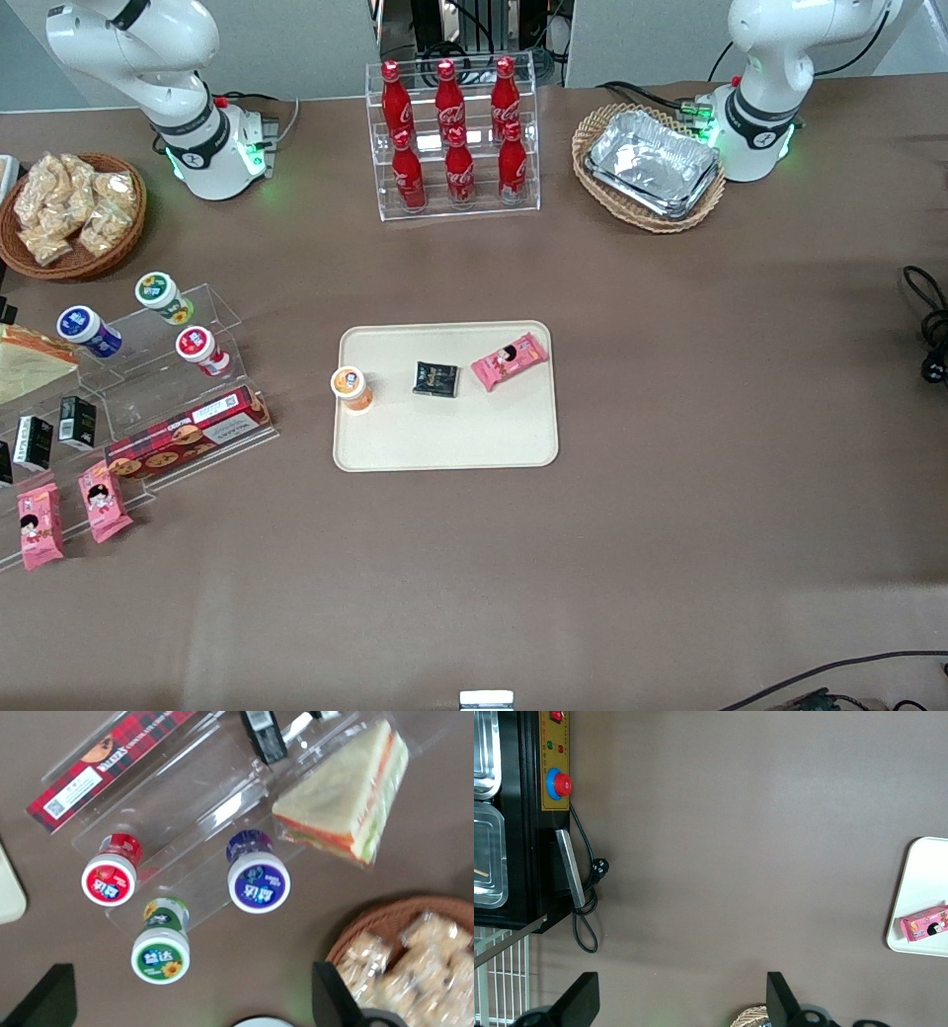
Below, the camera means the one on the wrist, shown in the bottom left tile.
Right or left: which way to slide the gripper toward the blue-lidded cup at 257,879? right
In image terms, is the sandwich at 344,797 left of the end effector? No.
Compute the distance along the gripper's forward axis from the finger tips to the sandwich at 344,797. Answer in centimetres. 19.7
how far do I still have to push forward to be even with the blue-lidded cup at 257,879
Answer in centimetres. 20.1
